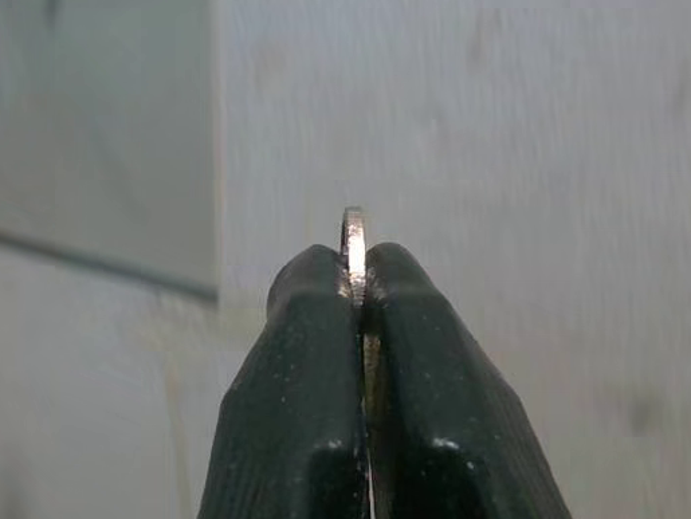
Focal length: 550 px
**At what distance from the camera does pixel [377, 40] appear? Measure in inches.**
7.0 in

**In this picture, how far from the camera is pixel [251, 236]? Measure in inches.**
9.0 in

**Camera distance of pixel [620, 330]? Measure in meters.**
0.189 m

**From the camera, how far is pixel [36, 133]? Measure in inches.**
9.8 in

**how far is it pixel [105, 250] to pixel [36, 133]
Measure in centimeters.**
6.4 cm

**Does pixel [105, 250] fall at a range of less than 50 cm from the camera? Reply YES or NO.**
YES

